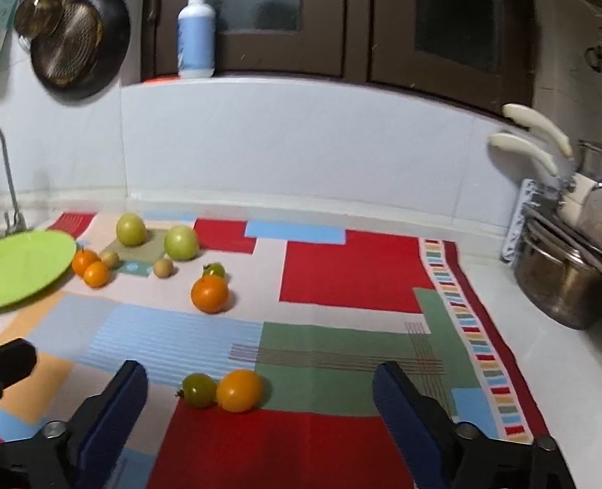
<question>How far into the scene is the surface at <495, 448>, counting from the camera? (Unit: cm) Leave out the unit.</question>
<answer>5.8</answer>
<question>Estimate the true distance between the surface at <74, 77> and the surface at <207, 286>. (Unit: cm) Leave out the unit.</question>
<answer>43.3</answer>
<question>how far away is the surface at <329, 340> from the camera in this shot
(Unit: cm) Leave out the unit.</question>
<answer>31.0</answer>
